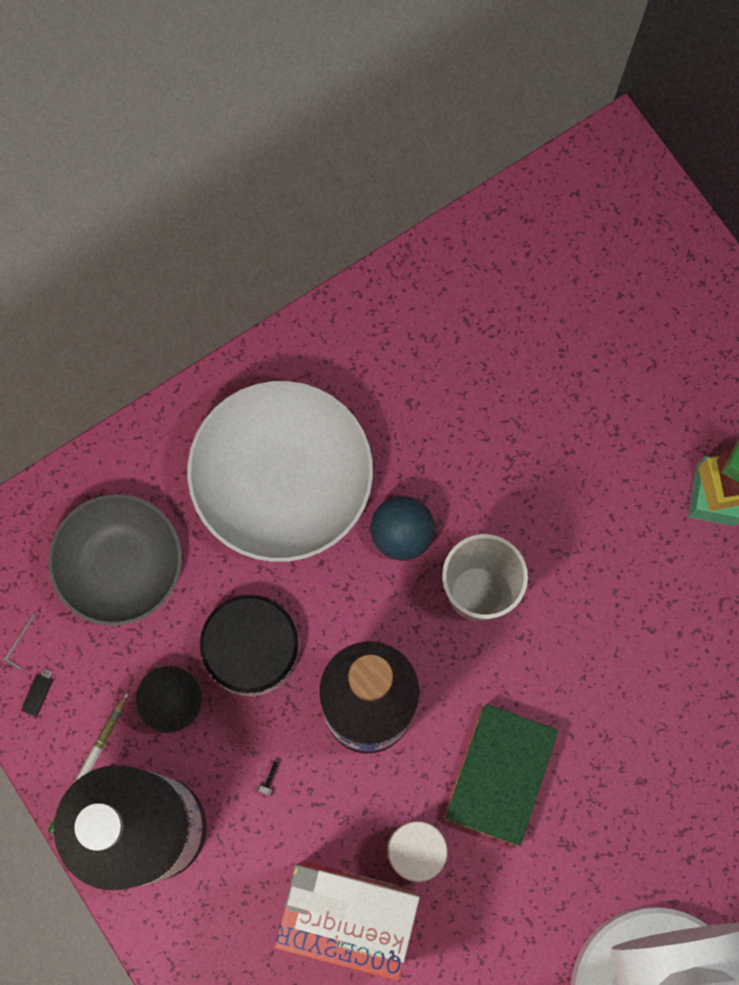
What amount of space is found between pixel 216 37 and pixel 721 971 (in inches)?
63.72

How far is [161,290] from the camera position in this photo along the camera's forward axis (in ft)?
7.31

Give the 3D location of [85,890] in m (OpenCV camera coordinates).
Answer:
(-0.241, 0.338, 1.359)

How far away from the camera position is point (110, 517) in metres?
1.41

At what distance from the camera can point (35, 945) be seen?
204.5cm

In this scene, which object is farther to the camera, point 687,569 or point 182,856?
point 687,569

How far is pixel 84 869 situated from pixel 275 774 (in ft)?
0.95

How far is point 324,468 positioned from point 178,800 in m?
0.36

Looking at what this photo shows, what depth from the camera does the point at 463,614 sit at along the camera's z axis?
1350mm

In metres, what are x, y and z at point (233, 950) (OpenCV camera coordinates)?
(-0.115, 0.387, 1.350)

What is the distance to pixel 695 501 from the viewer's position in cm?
140.8

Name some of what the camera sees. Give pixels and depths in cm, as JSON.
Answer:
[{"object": "plug", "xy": [38, 693], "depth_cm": 138.7}]

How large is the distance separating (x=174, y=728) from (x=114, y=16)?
1.33 m

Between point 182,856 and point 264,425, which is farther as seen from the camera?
point 264,425

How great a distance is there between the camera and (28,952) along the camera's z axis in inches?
80.44

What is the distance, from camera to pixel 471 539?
4.350ft

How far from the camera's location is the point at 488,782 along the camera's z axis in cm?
135.3
